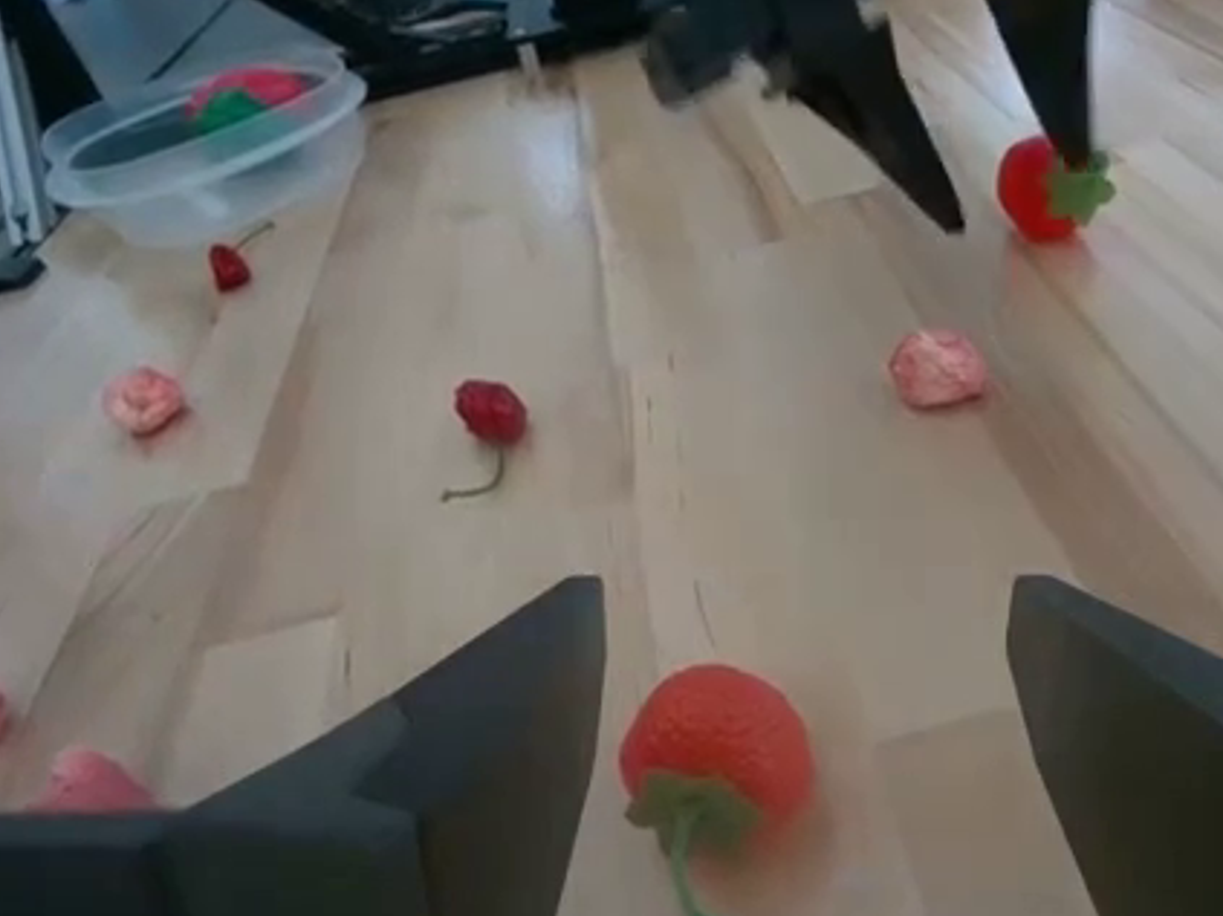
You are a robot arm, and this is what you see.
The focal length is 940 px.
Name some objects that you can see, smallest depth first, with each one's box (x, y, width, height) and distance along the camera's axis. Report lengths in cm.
1. pink flower bud: [888, 329, 101, 81]; 29.3 cm
2. red strawberry: [208, 246, 44, 46]; 46.3 cm
3. clear plastic container: [43, 46, 324, 203]; 49.3 cm
4. red strawberry: [185, 66, 121, 67]; 54.8 cm

